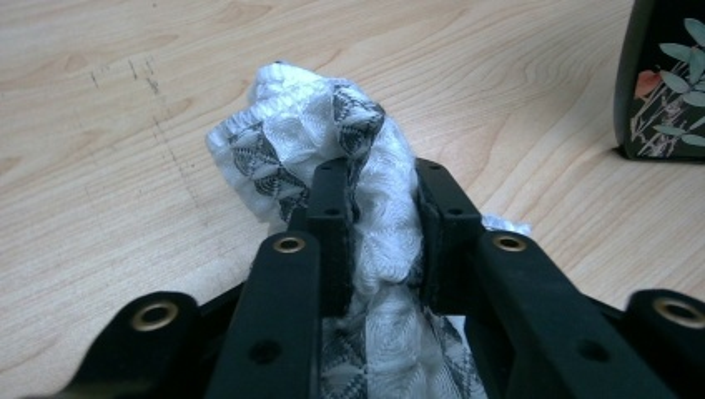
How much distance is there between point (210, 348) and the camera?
6.1 cm

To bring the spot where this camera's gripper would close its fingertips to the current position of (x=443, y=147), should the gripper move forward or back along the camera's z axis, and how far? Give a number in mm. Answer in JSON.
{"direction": "forward", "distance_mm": 89}

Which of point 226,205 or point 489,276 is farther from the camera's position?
point 226,205

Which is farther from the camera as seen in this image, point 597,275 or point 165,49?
point 165,49

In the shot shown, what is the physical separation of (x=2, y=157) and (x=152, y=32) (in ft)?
0.36

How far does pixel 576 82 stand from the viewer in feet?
0.78

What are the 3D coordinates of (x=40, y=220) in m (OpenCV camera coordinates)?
(-0.133, 0.009, 0.152)

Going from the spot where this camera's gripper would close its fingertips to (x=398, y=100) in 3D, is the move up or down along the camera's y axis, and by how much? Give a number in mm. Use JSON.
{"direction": "up", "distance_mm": 54}

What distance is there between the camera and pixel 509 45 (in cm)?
25.3

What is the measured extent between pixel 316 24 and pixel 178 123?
0.12 m

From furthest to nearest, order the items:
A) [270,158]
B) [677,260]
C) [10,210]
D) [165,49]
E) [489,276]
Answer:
[165,49] > [677,260] > [10,210] > [270,158] > [489,276]

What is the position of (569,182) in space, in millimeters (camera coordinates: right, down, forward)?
(117, -10, 193)

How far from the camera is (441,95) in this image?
0.22 m

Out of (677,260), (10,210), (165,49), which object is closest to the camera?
(10,210)

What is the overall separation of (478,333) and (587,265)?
5.02 inches

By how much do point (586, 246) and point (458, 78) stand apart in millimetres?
122

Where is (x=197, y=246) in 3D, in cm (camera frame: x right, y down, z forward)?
(-6.6, 2.0, 15.3)

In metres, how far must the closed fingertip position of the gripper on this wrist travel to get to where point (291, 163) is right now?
0.02

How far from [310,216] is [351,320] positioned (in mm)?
26

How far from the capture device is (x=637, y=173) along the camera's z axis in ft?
0.66

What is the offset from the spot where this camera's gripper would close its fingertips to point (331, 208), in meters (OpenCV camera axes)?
(-0.009, 0.007, -0.027)

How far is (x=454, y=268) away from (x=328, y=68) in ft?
0.57

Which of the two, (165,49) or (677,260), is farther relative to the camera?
(165,49)

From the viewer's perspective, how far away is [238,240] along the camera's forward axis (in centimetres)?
15.7

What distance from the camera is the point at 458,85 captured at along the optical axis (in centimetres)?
22.5

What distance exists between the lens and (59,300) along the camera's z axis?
136mm

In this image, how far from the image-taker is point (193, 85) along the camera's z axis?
20.3cm
